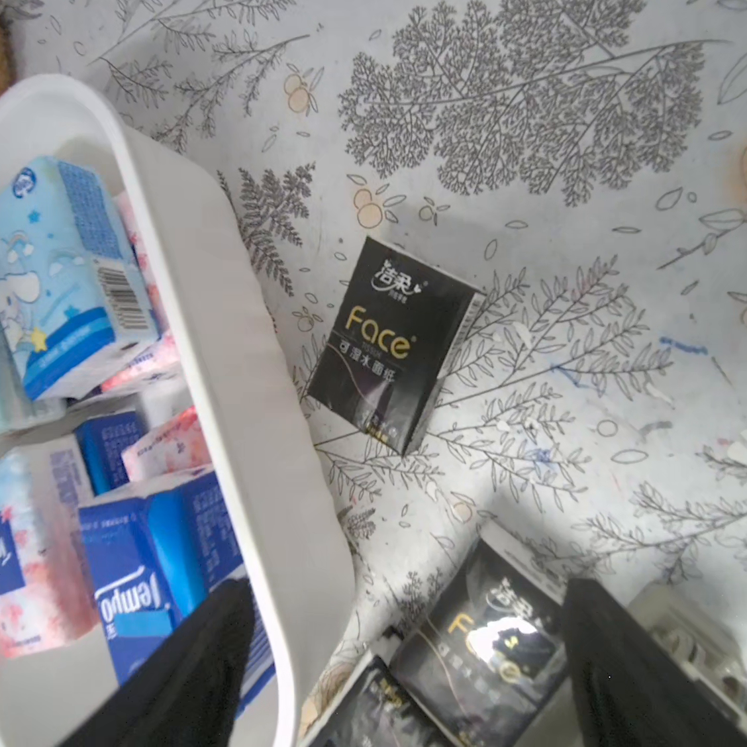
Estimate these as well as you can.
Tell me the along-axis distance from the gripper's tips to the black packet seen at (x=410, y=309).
3.2 in
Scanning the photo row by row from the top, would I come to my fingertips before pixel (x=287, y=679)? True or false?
true
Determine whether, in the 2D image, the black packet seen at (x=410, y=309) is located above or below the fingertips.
above
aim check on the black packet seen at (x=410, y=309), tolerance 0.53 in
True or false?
false
